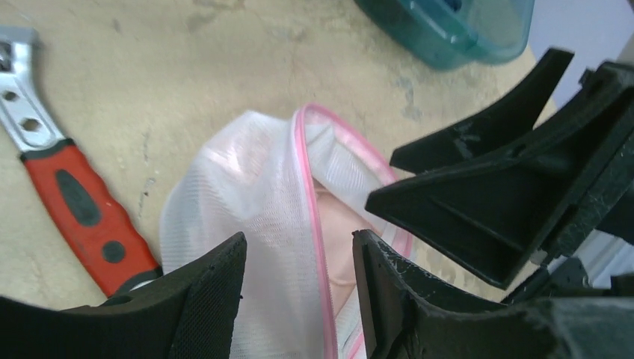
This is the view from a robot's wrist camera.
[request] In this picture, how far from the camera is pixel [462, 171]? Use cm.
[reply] 14.7 cm.
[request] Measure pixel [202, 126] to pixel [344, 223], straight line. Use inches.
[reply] 5.5 in.
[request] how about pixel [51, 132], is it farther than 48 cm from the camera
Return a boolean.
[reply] False
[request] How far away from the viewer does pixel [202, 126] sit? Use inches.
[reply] 10.2 in.
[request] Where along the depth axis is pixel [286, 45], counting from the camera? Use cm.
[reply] 31.8 cm.
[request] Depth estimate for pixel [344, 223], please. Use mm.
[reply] 226 mm.
